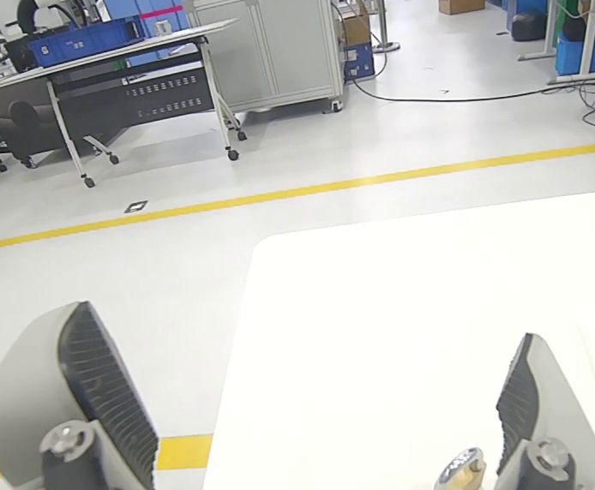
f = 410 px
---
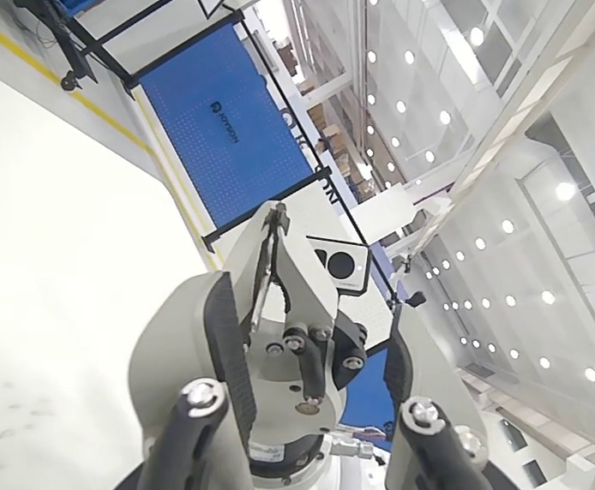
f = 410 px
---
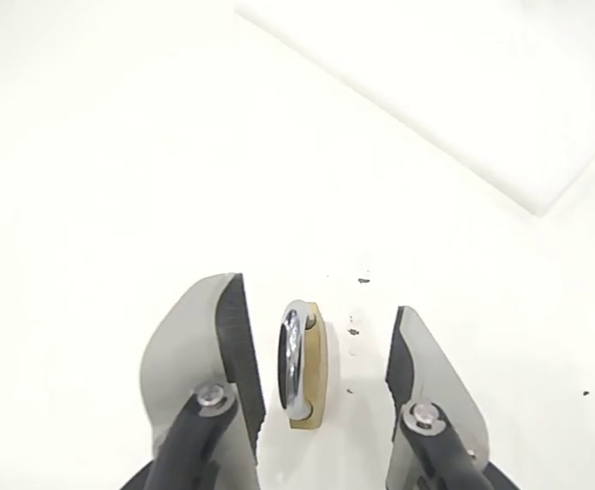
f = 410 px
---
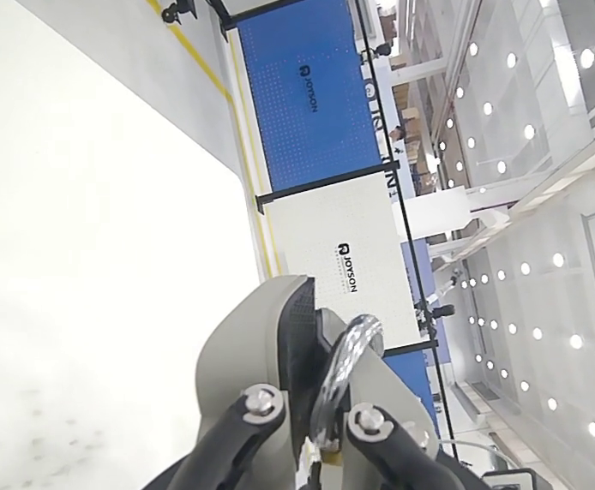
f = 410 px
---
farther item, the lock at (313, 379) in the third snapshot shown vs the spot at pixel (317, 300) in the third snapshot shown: The spot at pixel (317, 300) in the third snapshot shown.
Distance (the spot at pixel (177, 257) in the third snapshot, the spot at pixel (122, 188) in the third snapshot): 0.05 m.
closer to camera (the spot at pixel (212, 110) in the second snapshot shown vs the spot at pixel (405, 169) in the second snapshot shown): The spot at pixel (212, 110) in the second snapshot shown.
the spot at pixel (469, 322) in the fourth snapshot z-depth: 9.72 m.
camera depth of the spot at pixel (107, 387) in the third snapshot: 0.18 m.
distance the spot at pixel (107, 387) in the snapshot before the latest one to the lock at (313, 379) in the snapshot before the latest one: 0.10 m.
